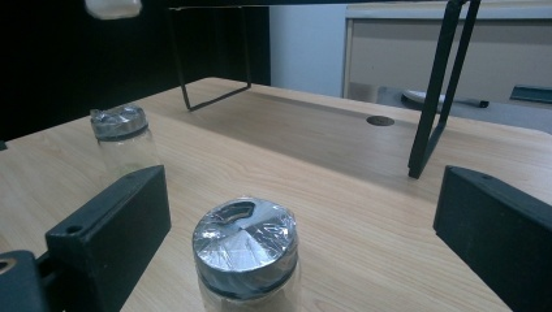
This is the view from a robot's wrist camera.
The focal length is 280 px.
> Tell me how far into the scene the spot at (509, 195) sits, measured from the camera.
A: 12 cm
B: 8 cm
B
> Length of the straight line joining the spot at (292, 57) and the spot at (43, 267)?
A: 880 cm
B: 431 cm
C: 1796 cm
D: 211 cm
D
> Quick one: depth of the spot at (292, 57)?
A: 360 cm
B: 638 cm
C: 203 cm
D: 115 cm
C
> What's the distance between the spot at (392, 59) and the spot at (274, 40)?
A: 85 cm
B: 45 cm
A
> Along the viewing direction, how far away is the spot at (274, 40)?
A: 206 cm
B: 99 cm
C: 23 cm
D: 48 cm
A
> Which of the spot at (43, 267) and the spot at (81, 168) is the camera farther from?
A: the spot at (43, 267)
B: the spot at (81, 168)
B
> Tell me the distance between the spot at (509, 195) and the spot at (81, 168).
A: 59 cm
B: 103 cm
A
> Is the spot at (392, 59) or the spot at (207, 133) the nearer one?
A: the spot at (392, 59)
B: the spot at (207, 133)
B
